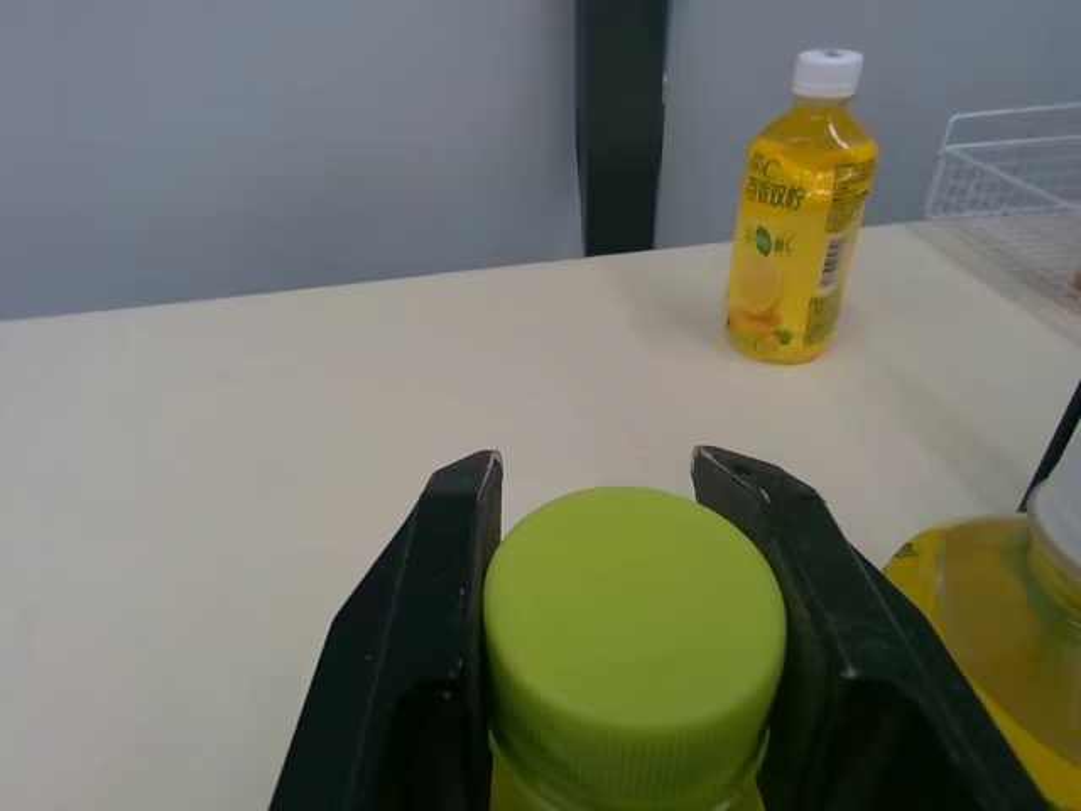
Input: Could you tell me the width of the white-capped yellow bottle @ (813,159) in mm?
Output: 60 millimetres.
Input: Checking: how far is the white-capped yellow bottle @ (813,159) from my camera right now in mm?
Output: 315 millimetres.
